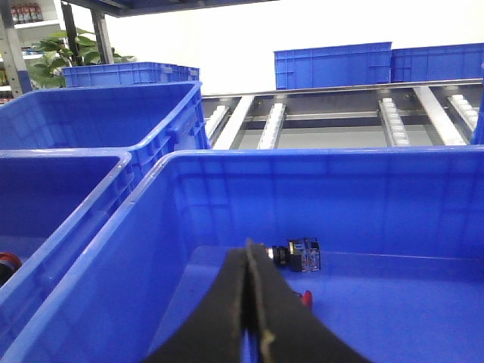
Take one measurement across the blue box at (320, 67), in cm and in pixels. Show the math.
True size: about 42.1 cm
Endpoints: (275, 71), (389, 62)
Size in pixels = sqrt((389 - 275)^2 + (71 - 62)^2) = 114 px
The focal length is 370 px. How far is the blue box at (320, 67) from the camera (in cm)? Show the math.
Depth = focal length * true size / size in pixels = 370 * 42.1 / 114 = 136.6 cm
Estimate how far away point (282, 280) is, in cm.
9.1
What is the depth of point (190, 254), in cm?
54.7
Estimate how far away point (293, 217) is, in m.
0.505
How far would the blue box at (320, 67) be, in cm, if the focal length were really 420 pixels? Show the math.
Depth = focal length * true size / size in pixels = 420 * 42.1 / 114 = 155.1 cm
